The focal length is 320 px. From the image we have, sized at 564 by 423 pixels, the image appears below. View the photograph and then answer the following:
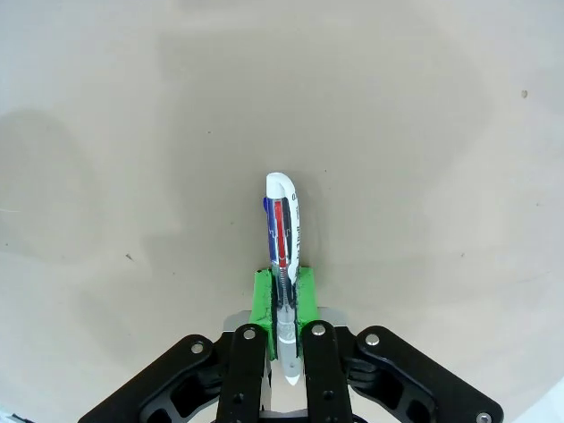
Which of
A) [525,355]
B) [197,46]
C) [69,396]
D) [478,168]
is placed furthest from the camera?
[69,396]

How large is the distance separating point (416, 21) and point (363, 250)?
0.324 ft

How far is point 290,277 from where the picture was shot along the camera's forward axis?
13.5cm

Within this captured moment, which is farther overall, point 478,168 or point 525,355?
point 525,355

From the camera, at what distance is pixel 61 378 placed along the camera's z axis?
212mm

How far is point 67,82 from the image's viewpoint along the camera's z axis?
0.102m

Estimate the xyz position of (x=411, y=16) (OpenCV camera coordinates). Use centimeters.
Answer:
(4.6, -6.9, 9.4)

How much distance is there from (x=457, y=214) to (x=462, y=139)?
0.119ft

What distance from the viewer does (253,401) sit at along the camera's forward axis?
0.244ft

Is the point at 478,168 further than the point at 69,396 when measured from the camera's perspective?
No

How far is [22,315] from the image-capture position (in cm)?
17.1

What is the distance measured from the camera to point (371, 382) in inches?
3.62

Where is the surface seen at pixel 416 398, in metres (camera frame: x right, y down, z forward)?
(0.039, 0.053, 0.077)

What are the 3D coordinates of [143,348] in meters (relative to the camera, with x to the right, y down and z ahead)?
(-0.087, 0.086, 0.179)

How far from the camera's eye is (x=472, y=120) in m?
0.112

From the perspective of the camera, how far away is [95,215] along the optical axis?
0.432 feet

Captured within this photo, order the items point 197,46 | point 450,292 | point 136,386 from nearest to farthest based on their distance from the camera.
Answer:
point 136,386
point 197,46
point 450,292

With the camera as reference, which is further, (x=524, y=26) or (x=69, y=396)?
(x=69, y=396)

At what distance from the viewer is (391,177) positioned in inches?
4.93

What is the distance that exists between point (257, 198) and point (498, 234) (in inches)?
4.80

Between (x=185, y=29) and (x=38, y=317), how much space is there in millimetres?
204

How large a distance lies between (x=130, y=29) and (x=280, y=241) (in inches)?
3.94

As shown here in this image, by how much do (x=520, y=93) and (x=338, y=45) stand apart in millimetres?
83
